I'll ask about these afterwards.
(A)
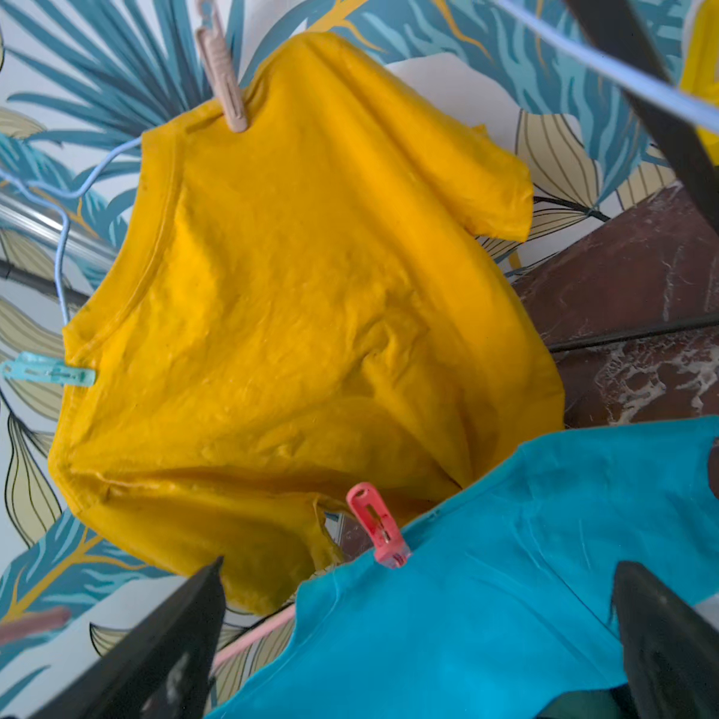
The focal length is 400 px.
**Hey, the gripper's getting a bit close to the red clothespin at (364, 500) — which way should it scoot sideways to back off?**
Right

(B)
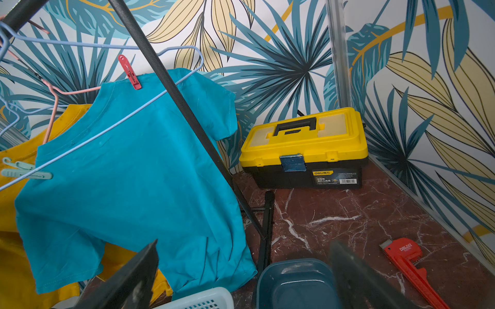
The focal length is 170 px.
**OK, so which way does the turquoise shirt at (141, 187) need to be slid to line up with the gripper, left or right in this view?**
Right

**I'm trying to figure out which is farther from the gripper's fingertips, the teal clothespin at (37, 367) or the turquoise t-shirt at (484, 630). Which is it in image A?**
The teal clothespin

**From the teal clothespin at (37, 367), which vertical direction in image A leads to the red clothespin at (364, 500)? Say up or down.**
Down

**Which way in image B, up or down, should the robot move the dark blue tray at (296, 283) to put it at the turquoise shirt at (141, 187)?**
Up

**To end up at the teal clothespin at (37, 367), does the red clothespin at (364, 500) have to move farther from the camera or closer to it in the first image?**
Farther

